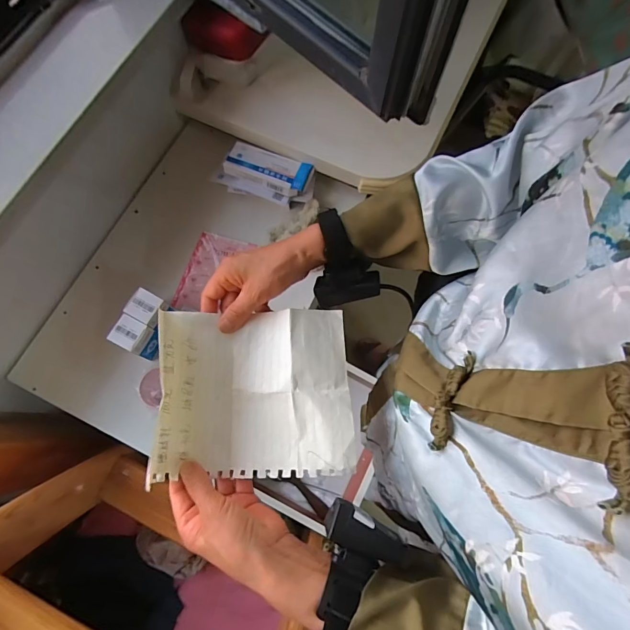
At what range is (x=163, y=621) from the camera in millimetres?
750

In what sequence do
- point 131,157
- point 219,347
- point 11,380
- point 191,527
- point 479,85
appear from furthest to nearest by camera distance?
point 479,85, point 131,157, point 11,380, point 219,347, point 191,527

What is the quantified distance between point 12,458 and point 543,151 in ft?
2.489

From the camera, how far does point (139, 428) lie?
2.018 ft

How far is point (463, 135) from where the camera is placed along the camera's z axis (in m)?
1.299

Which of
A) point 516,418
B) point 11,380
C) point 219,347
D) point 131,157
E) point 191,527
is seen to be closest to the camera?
point 516,418

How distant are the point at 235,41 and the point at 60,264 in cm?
48.9

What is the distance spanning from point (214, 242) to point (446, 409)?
1.784ft

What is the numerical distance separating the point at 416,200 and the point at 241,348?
23.5cm

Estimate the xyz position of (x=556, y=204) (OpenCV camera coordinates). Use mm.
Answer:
(167, -77, 265)

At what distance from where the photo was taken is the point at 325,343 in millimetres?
405

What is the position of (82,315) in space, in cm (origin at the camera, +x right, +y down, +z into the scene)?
(-40.5, 0.0, 66.6)

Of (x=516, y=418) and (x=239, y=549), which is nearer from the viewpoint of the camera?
(x=516, y=418)

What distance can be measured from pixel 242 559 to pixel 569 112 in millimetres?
455

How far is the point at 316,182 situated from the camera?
28.16 inches

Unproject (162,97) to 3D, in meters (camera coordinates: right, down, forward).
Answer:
(-0.279, -0.397, 0.696)

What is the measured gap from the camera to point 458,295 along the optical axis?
38.3cm

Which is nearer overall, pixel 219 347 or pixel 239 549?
pixel 239 549

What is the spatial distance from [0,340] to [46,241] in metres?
0.173

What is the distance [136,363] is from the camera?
0.663m

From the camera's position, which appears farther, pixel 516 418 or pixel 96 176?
pixel 96 176

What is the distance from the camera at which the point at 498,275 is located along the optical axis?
0.303m

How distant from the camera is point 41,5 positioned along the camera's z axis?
22.53 inches
